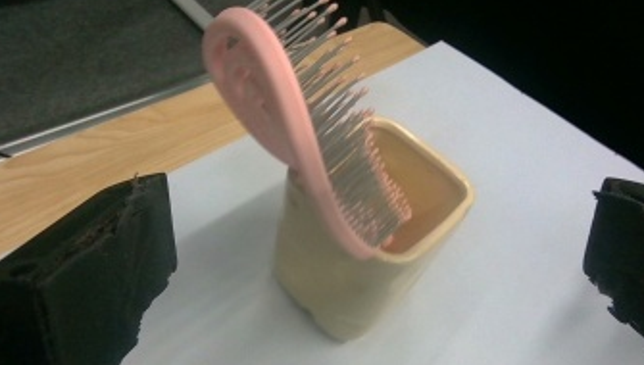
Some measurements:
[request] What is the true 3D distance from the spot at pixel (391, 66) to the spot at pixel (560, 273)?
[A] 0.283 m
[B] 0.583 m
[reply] [A] 0.283 m
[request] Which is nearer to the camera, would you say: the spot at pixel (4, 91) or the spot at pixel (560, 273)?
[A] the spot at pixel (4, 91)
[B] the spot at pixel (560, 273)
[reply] [B] the spot at pixel (560, 273)
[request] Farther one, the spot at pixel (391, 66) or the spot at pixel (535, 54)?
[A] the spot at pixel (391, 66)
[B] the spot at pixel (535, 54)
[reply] [B] the spot at pixel (535, 54)
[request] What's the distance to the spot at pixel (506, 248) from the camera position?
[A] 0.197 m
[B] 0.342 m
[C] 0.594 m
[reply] [B] 0.342 m
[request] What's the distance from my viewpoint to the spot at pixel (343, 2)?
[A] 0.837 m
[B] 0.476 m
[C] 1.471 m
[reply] [C] 1.471 m
